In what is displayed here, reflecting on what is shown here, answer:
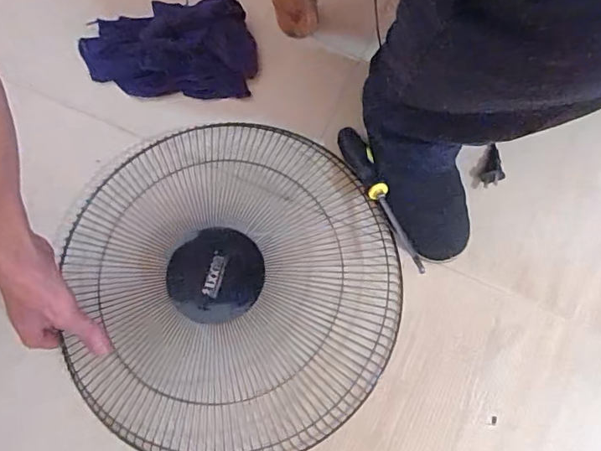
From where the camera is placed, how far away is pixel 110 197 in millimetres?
623

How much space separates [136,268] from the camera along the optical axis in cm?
57.9

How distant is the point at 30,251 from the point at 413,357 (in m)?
0.403

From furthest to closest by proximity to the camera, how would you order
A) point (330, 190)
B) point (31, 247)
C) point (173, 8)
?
point (173, 8)
point (330, 190)
point (31, 247)

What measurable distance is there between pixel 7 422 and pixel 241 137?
17.57 inches

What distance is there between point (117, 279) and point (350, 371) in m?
0.275

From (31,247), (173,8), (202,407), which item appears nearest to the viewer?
(31,247)

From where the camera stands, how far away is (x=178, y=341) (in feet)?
1.799

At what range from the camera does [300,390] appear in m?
0.534

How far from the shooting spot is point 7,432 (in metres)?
0.634

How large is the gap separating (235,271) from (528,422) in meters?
0.365

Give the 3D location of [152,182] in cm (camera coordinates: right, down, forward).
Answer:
(-16.9, -4.9, 60.8)

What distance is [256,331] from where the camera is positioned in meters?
0.550

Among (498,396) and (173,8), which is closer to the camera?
(498,396)

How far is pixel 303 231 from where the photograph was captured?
1.906ft

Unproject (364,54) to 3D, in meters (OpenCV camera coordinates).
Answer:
(0.087, -0.231, 0.696)

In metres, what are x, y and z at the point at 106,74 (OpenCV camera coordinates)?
(-0.255, -0.199, 0.702)

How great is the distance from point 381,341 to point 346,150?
0.231 m

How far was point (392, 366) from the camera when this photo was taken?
575mm

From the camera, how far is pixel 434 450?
1.806 ft

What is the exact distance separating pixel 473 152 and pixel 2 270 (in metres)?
0.512

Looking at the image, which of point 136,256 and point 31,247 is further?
point 136,256

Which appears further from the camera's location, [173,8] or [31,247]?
[173,8]
